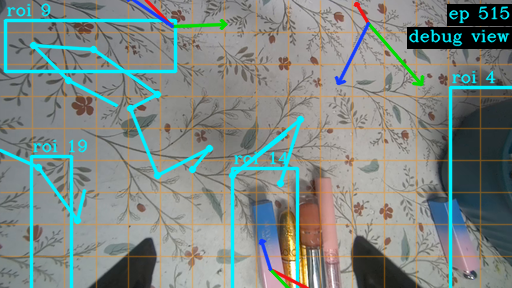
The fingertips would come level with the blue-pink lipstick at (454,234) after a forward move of 85 mm.
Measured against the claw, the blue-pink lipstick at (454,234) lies right.
